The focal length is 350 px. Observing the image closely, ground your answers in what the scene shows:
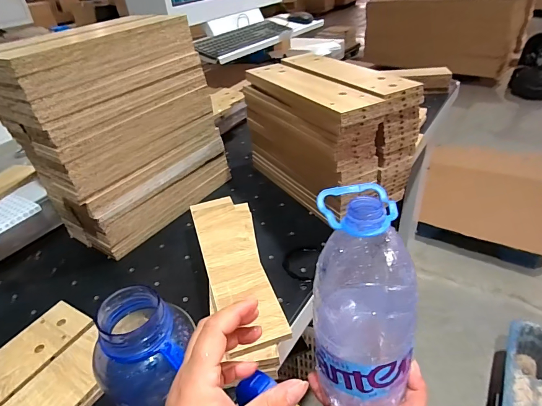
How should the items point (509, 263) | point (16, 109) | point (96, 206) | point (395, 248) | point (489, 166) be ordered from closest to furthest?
point (395, 248), point (16, 109), point (96, 206), point (509, 263), point (489, 166)

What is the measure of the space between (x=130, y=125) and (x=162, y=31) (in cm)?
20.6

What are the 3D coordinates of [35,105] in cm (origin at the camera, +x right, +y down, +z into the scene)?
(-37.2, -15.4, 54.2)

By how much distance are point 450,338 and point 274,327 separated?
132.4 cm

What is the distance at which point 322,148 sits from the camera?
25.93 inches

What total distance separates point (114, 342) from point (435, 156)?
2.25 meters

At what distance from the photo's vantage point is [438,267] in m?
1.92

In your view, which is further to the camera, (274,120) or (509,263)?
(509,263)

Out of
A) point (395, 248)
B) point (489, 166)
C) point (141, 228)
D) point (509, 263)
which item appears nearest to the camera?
point (395, 248)

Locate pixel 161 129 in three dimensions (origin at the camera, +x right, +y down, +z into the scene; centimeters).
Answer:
(-23.4, -15.8, 74.5)

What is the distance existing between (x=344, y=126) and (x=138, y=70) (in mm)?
411

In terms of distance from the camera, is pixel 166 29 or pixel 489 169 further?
pixel 489 169

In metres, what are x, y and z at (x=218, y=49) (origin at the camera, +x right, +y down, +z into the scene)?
(-0.172, -0.495, 1.139)

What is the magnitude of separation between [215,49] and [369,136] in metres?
0.71

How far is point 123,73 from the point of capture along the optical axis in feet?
2.14

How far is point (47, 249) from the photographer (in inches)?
29.99

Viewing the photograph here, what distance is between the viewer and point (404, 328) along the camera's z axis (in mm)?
327

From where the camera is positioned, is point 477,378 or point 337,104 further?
point 477,378

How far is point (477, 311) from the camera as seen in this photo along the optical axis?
1.53 m

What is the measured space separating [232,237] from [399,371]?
0.38 m

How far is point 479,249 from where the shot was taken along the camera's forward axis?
186.2cm

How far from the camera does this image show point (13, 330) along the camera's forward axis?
59.5 cm

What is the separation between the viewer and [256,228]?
0.76 metres
